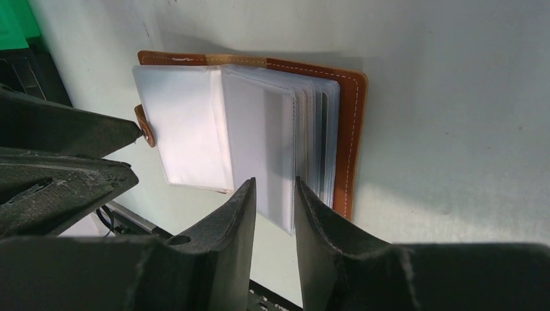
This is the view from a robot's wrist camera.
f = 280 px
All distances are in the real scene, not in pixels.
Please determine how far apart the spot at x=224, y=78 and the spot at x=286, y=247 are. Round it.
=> 13cm
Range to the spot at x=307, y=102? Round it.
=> 13cm
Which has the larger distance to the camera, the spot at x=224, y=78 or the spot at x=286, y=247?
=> the spot at x=286, y=247
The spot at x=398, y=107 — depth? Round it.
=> 12cm
